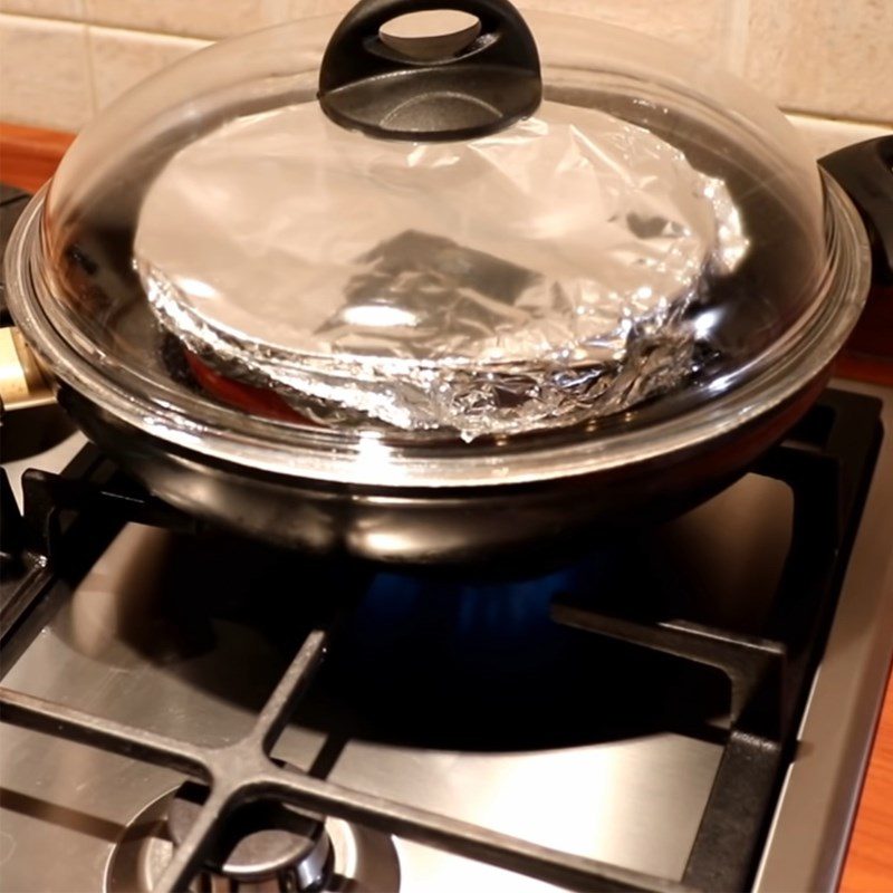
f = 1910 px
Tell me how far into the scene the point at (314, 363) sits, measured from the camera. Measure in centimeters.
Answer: 67
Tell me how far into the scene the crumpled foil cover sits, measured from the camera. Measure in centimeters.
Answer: 70
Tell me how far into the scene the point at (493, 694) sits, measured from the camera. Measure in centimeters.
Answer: 74
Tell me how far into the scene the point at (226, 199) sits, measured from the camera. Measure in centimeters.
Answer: 74
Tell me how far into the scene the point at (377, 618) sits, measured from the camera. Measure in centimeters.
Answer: 78
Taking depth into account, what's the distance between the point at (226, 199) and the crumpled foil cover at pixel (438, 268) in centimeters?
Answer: 10
